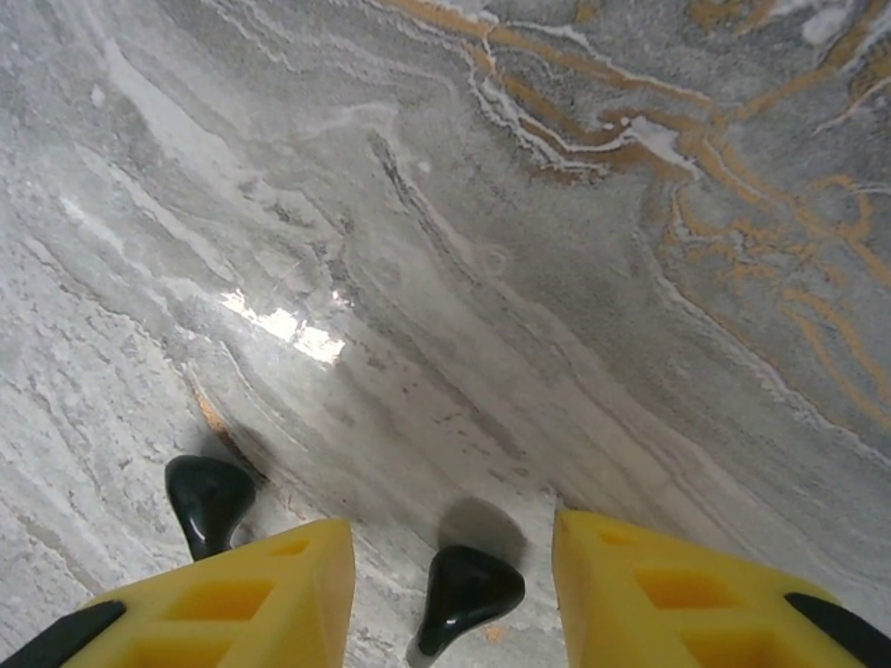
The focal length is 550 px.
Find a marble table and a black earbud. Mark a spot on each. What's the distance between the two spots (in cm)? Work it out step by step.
Marble table: at (584, 251), depth ≈ 7.8 cm
Black earbud: at (467, 592), depth ≈ 9.0 cm
Offset in the image plane ≈ 5.7 cm
Depth offset = 9.0 - 7.8 = 1.2 cm
Straight-line distance = √(offset in the image plane² + depth offset²) = √(5.7² + 1.2²) = 5.8 cm
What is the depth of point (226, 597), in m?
0.072
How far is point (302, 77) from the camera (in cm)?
7.8
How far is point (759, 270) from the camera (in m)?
0.075
